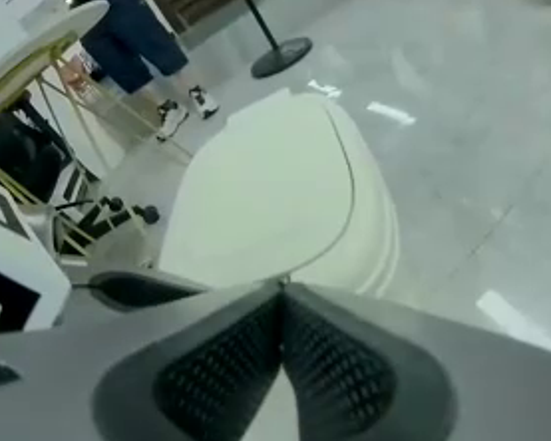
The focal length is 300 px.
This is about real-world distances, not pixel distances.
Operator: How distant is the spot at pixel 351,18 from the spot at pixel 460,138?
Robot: About 1.308 metres.
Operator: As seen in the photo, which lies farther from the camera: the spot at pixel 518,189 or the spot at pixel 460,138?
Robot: The spot at pixel 460,138.
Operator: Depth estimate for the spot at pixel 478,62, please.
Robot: About 0.763 metres.
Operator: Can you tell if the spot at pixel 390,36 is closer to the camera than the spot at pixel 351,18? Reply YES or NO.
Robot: YES.
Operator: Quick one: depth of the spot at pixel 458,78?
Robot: About 0.777 metres.
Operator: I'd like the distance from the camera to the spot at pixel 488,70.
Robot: About 0.725 metres.
